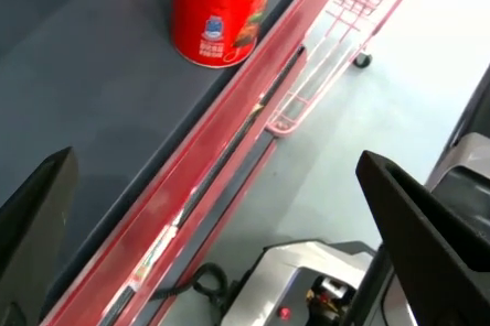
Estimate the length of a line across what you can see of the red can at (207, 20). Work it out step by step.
True span: about 6.1 cm
Opposite edges: (172, 20), (261, 20)
Span in the image = 261 - 172 = 89 px
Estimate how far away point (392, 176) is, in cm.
11.4
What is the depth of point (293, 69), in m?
0.812
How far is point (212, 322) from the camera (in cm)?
106.5
